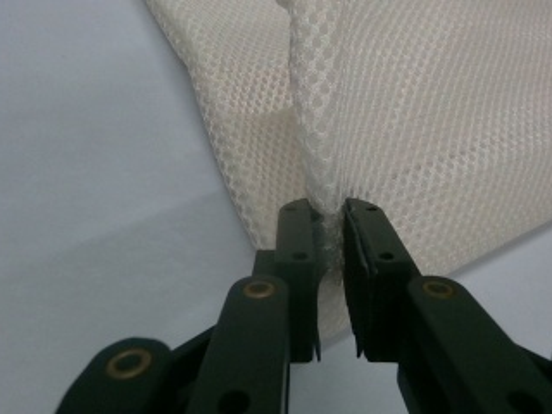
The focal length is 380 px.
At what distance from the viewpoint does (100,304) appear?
0.404 ft

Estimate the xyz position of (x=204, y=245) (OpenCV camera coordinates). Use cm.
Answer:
(-2.6, 1.4, 14.1)

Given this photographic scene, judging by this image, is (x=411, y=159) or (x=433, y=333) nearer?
(x=433, y=333)

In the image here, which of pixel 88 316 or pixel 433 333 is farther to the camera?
pixel 88 316

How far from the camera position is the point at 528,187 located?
0.648 ft

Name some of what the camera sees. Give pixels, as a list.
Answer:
- mesh cloth (463,130)

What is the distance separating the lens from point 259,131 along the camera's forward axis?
167mm

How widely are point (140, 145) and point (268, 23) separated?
3.83 inches

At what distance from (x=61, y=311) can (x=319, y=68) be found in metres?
0.108

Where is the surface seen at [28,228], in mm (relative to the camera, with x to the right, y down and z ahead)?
(-82, 7, 126)

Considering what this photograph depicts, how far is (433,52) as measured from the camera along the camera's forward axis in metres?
0.218

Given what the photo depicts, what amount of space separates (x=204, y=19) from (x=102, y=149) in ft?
0.276

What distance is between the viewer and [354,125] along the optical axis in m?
0.184

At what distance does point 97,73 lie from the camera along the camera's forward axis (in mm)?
157

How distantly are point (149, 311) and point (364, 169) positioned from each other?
4.29 inches

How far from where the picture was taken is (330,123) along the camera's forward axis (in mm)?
107

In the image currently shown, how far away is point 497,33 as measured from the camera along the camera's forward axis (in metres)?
0.246

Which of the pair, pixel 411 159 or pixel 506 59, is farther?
pixel 506 59
